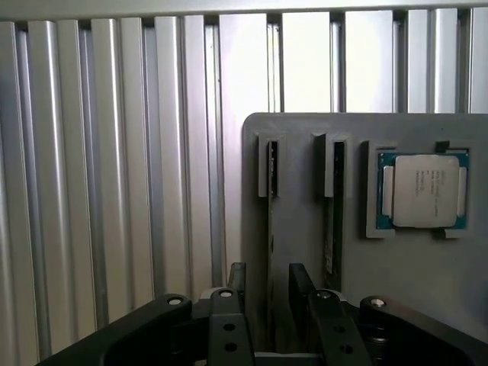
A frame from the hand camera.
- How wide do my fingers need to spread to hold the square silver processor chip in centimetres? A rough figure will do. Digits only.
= 4
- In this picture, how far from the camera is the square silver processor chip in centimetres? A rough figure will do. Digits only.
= 17
